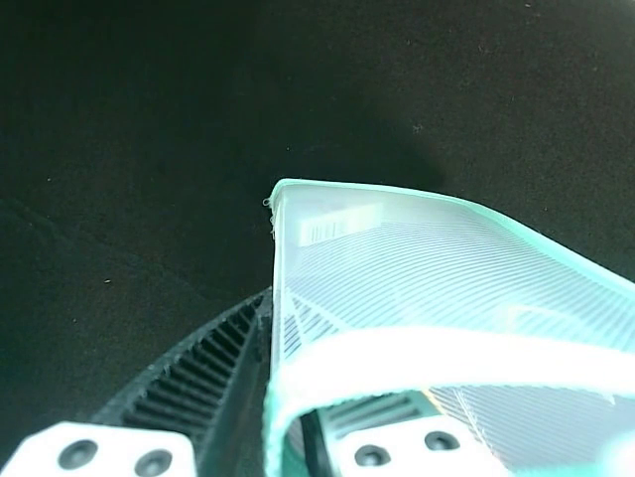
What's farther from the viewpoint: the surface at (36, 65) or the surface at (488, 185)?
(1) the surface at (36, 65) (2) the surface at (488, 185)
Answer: (2)
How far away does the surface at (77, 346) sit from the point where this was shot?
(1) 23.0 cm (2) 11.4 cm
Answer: (1)
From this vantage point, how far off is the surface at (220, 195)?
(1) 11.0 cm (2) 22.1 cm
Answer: (2)
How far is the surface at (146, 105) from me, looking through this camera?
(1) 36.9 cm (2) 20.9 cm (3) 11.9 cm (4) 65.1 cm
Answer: (2)
